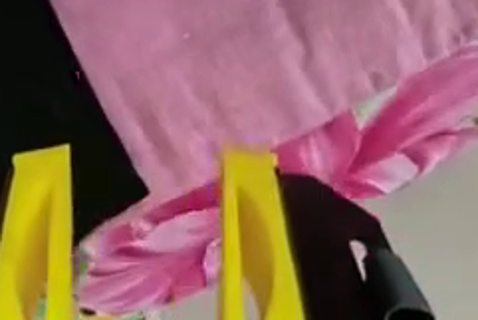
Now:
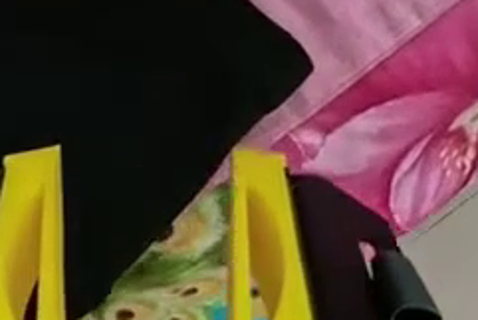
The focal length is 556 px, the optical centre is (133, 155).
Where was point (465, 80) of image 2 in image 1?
hidden
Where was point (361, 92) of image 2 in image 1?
[187, 201]
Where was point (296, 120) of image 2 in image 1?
[139, 215]
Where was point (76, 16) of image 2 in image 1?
out of view
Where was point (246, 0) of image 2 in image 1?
[108, 124]
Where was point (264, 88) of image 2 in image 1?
[110, 193]
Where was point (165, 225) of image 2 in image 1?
hidden
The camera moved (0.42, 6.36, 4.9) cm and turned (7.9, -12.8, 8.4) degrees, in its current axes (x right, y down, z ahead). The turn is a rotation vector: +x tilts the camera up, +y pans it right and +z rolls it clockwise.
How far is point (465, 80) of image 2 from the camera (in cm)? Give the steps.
Same point in image 1: hidden, so can't triangulate
Depth by eye ≈ 17.2 cm
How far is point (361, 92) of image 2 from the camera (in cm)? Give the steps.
Same point in image 1: (187, 201)
Lens distortion: too large to triangulate
Depth by eye ≈ 16.8 cm
